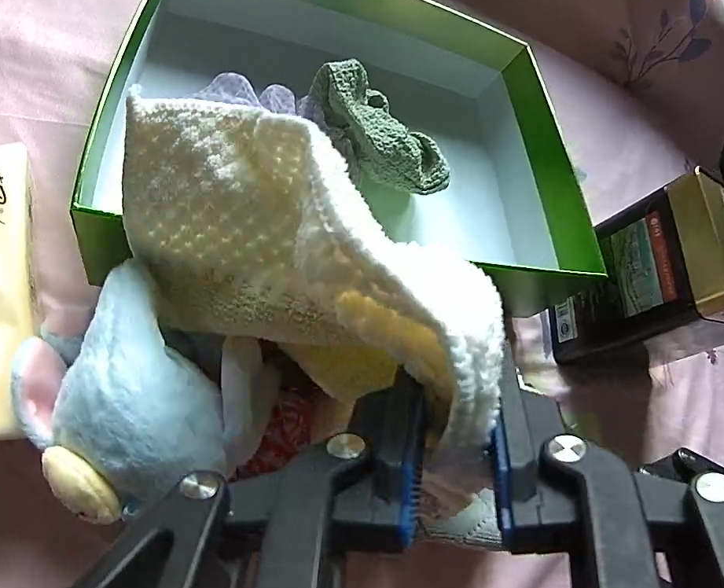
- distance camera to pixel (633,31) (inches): 18
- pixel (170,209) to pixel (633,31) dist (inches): 24
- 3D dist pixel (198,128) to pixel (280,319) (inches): 2
